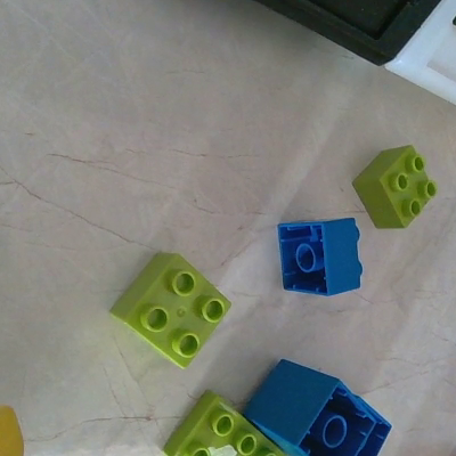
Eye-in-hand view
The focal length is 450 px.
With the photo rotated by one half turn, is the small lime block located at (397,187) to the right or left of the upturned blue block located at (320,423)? left
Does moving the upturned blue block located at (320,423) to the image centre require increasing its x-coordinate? no
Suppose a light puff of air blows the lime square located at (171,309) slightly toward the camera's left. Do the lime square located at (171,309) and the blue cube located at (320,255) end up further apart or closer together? further apart
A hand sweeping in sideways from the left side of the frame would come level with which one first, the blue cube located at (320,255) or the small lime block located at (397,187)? the blue cube
